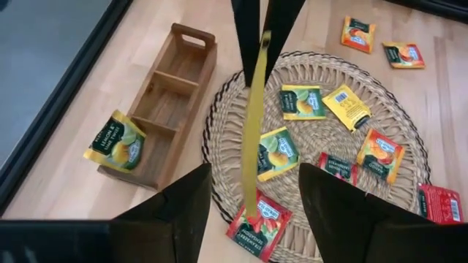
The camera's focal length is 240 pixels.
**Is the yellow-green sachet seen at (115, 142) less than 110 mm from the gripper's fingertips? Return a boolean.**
false

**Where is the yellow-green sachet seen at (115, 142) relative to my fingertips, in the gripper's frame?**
left: 163 mm, down: 57 mm and forward: 180 mm

